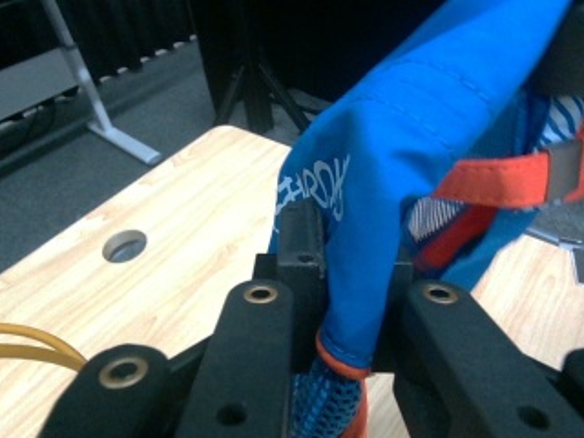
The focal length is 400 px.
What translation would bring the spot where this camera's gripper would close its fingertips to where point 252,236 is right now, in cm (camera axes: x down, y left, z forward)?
(1.2, 5.3, 32.9)

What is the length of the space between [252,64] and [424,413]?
5.016ft

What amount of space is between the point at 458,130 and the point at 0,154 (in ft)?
6.922

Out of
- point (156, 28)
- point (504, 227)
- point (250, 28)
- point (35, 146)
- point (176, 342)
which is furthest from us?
point (156, 28)

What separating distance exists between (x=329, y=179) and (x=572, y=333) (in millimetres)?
350

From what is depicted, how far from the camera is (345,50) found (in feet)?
4.647

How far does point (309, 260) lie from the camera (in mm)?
81

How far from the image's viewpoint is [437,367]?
0.197 feet

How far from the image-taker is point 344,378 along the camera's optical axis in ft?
0.274

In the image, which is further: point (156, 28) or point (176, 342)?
point (156, 28)

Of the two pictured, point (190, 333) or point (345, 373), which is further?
point (190, 333)

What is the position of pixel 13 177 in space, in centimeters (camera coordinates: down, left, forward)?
(-16.6, 112.8, 158.9)

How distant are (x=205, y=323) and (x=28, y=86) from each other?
60.75 inches

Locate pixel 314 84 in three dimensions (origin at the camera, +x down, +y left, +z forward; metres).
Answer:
(-0.553, -0.094, 1.632)

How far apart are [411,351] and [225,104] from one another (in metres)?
1.517

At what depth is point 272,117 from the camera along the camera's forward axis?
1747mm

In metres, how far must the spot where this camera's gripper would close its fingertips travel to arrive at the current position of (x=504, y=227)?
0.081

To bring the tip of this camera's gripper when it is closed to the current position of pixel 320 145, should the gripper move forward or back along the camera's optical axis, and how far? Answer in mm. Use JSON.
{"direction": "back", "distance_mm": 23}

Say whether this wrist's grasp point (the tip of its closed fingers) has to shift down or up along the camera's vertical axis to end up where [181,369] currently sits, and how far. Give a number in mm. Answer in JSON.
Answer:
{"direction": "down", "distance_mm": 17}

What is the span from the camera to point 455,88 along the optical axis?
3.39 inches

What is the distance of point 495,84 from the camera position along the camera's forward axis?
0.087 m

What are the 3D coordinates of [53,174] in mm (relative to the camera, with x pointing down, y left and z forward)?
(-180, 959, 1582)

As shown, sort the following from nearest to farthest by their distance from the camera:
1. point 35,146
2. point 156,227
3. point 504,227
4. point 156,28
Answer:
point 504,227, point 156,227, point 35,146, point 156,28

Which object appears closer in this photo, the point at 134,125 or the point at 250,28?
the point at 250,28

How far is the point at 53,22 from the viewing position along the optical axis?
4.609 ft

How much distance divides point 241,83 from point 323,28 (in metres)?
0.357

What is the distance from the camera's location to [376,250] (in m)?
0.074
